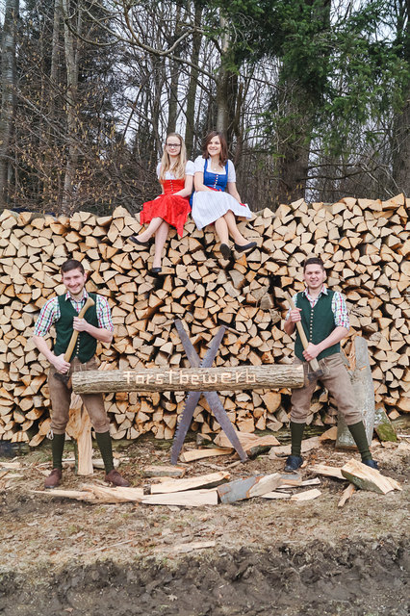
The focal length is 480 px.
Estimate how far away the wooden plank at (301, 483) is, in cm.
402.0
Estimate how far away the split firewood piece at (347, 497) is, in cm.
374.1
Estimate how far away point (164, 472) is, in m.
4.277
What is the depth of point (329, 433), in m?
4.934
